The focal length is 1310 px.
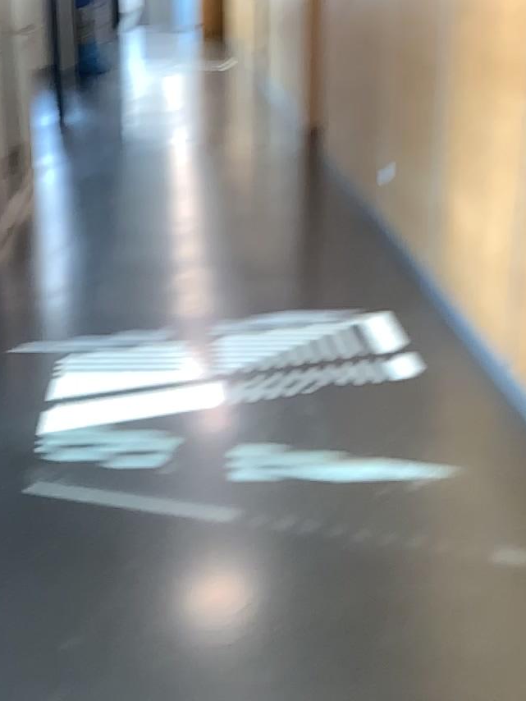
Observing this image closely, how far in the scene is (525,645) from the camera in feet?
9.95

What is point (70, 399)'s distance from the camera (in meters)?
4.76

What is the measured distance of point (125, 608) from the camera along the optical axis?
318cm

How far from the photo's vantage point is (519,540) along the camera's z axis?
11.8ft

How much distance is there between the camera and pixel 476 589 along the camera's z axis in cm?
330

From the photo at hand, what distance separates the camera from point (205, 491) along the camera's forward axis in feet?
12.7

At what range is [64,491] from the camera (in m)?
3.88

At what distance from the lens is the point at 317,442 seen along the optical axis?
4336 mm
